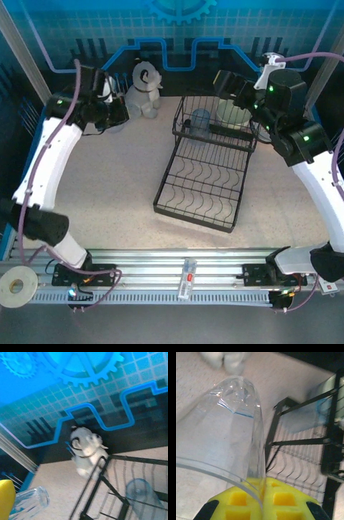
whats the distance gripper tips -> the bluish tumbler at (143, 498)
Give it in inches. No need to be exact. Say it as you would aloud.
thirteen inches
